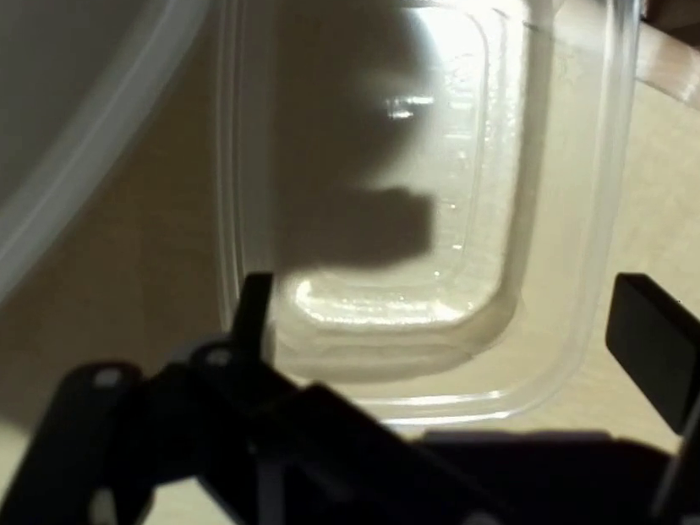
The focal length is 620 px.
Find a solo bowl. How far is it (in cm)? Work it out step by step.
Position in the image: (455, 206)
Opposite edges: (218, 175), (620, 175)
Span in the image = 620 − 218 = 402 px
Physical span ≈ 18.7 cm
Depth = focal length × physical span / span in the image = 620 × 18.7 / 402 = 28.8 cm
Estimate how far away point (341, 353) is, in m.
0.308
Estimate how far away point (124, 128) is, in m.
0.196
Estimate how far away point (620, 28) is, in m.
0.249
